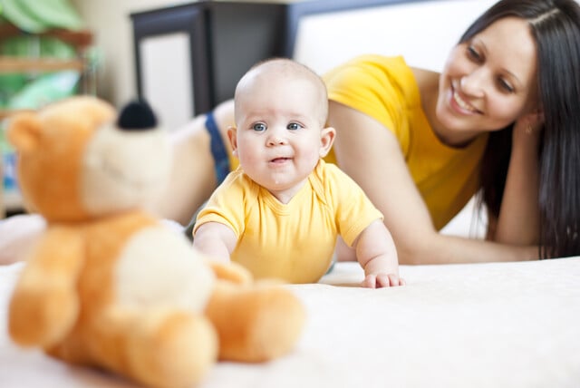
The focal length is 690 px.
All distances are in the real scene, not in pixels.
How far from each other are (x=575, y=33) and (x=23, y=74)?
132 inches

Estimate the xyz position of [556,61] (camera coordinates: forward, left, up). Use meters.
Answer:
(1.37, -0.53, 0.26)

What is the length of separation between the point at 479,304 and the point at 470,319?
87mm

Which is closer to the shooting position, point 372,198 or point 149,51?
point 372,198

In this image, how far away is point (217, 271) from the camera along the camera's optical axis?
0.72 m

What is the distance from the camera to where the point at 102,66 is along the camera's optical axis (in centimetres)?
436

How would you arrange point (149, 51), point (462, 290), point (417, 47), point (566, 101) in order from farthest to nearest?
point (149, 51), point (417, 47), point (566, 101), point (462, 290)

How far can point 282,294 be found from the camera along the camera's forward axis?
2.09 feet

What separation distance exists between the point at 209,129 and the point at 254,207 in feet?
2.21

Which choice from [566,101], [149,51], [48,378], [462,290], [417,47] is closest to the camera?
[48,378]

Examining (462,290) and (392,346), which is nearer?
(392,346)

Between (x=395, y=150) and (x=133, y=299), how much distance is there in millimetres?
948

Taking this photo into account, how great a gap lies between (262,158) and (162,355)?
529mm

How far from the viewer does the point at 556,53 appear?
1.37 m

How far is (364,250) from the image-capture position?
1.11 m

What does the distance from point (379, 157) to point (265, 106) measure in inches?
18.2

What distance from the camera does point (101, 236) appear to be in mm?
608

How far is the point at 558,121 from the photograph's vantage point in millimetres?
1420

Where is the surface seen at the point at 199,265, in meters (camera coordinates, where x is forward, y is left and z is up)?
(0.67, 0.09, -0.07)

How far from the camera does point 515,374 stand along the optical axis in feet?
2.40

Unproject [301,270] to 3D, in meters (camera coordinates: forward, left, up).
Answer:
(1.14, -0.02, -0.13)

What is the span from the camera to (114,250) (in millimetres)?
603
